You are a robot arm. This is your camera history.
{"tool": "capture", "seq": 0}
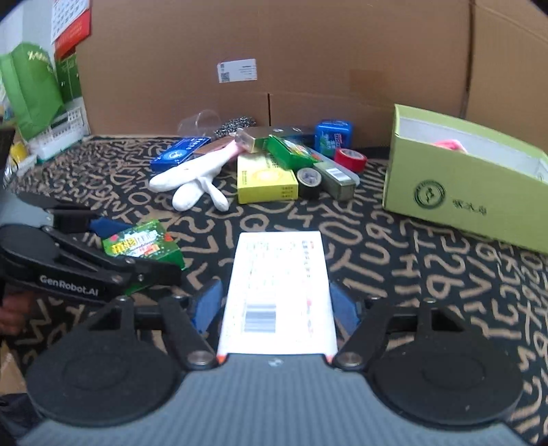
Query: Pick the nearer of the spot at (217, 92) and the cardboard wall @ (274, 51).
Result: cardboard wall @ (274, 51)
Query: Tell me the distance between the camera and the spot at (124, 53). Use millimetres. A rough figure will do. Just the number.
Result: 450
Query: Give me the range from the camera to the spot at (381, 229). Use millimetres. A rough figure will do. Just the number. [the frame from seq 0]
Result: 235
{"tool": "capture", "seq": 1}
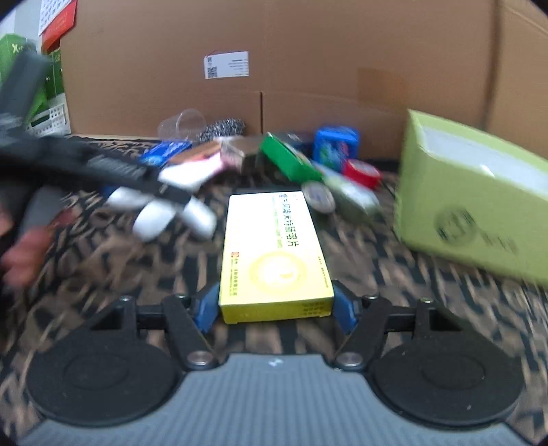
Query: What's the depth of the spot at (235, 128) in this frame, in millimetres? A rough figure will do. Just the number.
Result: 375
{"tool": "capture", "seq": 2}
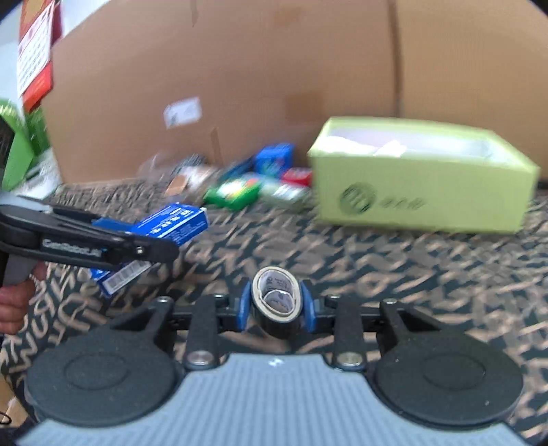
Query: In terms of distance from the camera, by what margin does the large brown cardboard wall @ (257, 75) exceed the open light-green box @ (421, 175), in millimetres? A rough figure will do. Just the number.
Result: 155
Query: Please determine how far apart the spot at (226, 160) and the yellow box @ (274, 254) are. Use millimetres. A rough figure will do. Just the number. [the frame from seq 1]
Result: 165
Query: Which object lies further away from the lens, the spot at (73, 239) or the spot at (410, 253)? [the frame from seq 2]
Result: spot at (410, 253)
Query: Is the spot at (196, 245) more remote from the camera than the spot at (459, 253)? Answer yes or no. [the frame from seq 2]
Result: yes
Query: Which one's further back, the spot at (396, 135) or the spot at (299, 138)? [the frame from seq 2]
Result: spot at (299, 138)
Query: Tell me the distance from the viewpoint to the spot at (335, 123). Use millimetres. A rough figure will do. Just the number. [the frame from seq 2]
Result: 363
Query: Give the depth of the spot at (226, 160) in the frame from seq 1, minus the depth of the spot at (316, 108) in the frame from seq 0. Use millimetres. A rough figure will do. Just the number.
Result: -118
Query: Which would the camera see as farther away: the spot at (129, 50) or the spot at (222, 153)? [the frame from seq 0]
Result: spot at (129, 50)
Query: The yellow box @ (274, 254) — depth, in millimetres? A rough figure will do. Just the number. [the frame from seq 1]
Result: 144
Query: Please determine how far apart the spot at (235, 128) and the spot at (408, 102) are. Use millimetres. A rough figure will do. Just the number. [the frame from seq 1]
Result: 258
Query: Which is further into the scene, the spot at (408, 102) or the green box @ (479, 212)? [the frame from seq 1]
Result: spot at (408, 102)
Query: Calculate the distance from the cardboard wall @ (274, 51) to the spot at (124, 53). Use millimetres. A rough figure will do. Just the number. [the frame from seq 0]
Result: 407
